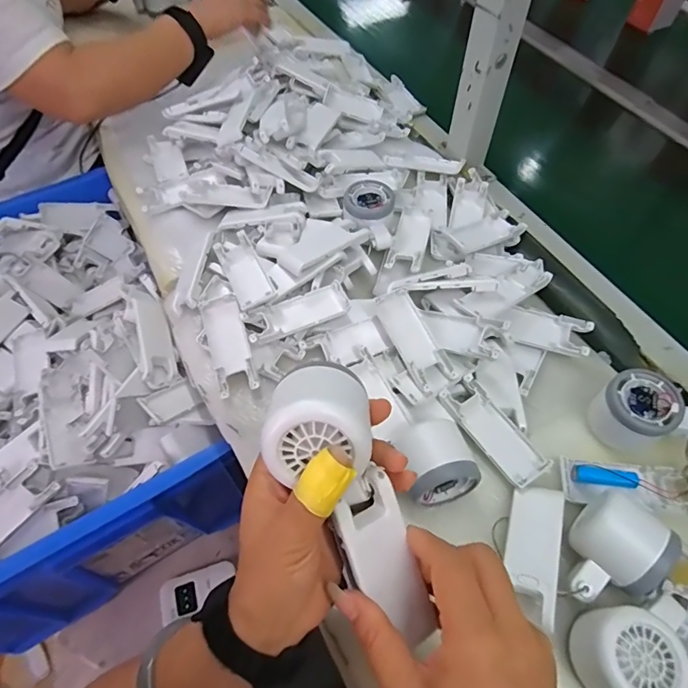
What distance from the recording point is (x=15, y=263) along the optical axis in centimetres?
63.7

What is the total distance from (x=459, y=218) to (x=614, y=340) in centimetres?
21.9

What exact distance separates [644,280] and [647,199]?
0.636 ft

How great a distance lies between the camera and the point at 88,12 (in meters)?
0.85

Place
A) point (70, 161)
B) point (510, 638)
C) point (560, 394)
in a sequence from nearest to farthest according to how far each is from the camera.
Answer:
point (510, 638) → point (560, 394) → point (70, 161)

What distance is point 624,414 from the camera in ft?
1.26

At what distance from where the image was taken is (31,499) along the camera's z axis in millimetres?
459

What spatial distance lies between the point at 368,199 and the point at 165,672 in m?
0.46

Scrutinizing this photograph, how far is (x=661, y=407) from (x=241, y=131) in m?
0.55

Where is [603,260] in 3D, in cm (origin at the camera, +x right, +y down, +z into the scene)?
(65.3, -21.0, 115.9)

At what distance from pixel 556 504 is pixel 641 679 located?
11.6cm

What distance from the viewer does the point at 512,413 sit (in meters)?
0.43

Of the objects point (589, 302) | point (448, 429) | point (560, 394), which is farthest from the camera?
point (589, 302)

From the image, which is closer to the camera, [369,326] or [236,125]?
[369,326]

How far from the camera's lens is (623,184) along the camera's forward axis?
1.07 m

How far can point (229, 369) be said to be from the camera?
0.44m

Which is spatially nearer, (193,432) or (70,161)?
(193,432)

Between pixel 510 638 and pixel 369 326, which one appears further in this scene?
pixel 369 326

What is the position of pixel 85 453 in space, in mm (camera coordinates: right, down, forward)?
(-259, 109, 463)

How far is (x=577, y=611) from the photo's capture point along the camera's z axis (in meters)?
0.34

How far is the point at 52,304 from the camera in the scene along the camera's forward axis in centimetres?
64.2

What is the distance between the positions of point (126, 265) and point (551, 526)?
23.79 inches

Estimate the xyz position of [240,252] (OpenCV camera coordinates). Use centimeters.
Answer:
(-11.1, -9.8, 49.5)
